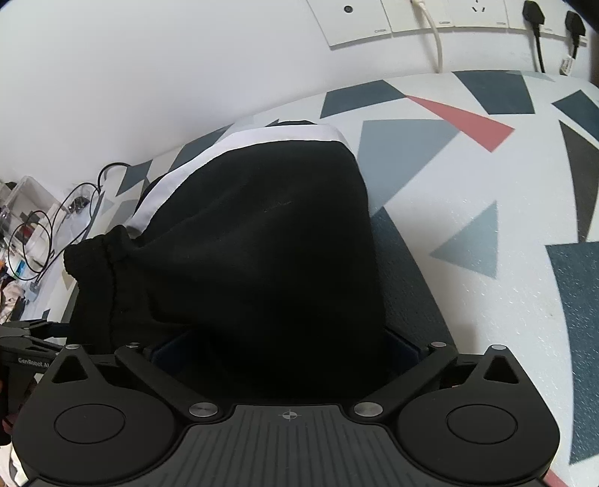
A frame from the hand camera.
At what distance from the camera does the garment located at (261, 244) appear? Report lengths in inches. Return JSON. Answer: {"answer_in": 4.7}
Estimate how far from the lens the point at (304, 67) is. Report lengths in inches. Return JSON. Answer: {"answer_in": 13.1}
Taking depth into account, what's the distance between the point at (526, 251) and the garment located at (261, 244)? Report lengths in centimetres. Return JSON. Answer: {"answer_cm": 17.3}
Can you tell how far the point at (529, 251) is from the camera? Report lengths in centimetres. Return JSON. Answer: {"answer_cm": 13.8}
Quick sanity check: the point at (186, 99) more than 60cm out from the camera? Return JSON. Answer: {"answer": false}
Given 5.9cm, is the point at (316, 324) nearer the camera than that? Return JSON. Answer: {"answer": false}
